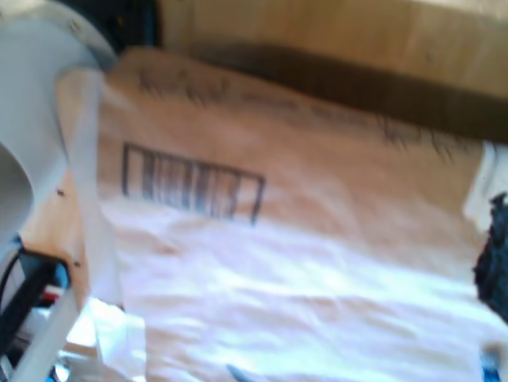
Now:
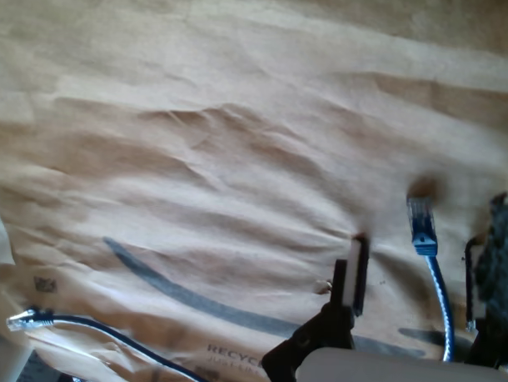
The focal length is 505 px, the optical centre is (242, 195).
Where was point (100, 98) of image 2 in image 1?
[266, 289]
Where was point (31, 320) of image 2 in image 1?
out of view
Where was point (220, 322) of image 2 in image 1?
out of view
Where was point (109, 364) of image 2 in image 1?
out of view
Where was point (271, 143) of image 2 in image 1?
[386, 317]
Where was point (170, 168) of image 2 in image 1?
[303, 327]
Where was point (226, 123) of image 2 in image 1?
[355, 305]
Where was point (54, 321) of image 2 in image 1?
out of view
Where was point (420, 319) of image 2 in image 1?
out of view
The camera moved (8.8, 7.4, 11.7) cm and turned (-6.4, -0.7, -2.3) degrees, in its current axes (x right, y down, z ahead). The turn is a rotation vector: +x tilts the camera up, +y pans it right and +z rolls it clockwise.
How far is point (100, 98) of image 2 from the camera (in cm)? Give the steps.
Match in image 1: (266, 289)
Lens distortion: small
Without the rotation = (266, 289) rotated by (6.4, 0.7, 2.3) degrees = (269, 233)
Parallax in x = 269 − 100 = 169 px
Pixels from centre = 269 − 242 = 27 px
Depth = (focal length × move right − pixels from centre × move ahead) ÷ parallax = (505 × 8.8 − 27 × 11.7) ÷ 169 = (4444 − 315.9) ÷ 169 = 4128.1 ÷ 169 = 24.4 cm
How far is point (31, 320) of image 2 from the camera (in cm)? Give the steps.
Match in image 1: out of view, so can't triangulate
Depth ≈ 46.4 cm
